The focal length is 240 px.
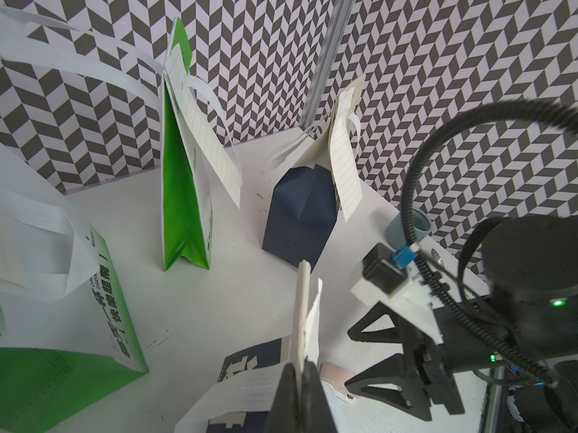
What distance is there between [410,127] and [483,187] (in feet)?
0.69

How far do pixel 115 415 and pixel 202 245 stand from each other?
20.1 cm

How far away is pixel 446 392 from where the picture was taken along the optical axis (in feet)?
0.66

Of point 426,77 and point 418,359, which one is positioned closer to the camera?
point 418,359

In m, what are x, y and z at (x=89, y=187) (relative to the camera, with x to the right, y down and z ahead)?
(-0.359, -0.047, 0.436)

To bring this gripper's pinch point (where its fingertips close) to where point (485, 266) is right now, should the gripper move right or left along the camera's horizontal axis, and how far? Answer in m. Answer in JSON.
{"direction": "right", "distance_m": 0.139}

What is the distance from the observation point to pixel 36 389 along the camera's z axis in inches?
7.25

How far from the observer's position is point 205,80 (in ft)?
1.58

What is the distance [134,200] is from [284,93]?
446 mm

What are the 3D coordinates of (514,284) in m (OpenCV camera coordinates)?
(0.147, 0.041, 0.156)

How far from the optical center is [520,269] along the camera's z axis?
0.16 metres

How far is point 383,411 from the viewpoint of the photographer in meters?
0.33

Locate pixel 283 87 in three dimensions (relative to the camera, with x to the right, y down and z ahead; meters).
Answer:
(-0.012, -0.308, 0.645)

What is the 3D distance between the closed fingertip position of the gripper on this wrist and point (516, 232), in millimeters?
184

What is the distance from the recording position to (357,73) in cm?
65.3

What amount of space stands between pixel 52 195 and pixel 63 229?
0.05 m

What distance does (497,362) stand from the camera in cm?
20.0

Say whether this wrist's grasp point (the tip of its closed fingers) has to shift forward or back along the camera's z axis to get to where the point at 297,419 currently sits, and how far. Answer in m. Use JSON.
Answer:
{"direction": "back", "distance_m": 0.026}

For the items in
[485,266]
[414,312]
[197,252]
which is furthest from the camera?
[197,252]

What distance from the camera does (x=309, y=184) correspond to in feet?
1.09

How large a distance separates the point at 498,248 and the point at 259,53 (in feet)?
1.76

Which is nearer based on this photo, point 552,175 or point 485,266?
point 485,266

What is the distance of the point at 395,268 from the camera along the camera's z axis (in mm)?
201

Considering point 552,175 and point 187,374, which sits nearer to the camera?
point 187,374

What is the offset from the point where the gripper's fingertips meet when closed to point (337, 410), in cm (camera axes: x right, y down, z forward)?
(6.6, 19.0, 22.0)

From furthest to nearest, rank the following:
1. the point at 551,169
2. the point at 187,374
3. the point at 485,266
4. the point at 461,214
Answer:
the point at 461,214
the point at 551,169
the point at 187,374
the point at 485,266

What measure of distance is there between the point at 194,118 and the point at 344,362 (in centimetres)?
36.3
